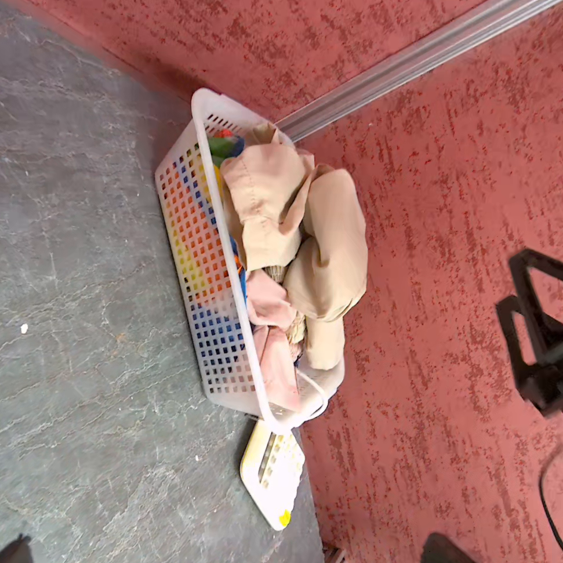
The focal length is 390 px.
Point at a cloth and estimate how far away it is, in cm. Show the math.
Position in the image: (326, 273)
Edges: (305, 356), (353, 181)
Size in pixels = √((353 - 305)² + (356 - 181)²) = 181 px
Physical size ≈ 19.9 cm
Depth = focal length · physical size / size in pixels = 390 · 19.9 / 181 = 42.9 cm
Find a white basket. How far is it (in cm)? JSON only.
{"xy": [187, 188], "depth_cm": 42.0}
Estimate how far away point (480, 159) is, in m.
0.569
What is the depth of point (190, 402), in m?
0.459
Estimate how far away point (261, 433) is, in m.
0.530
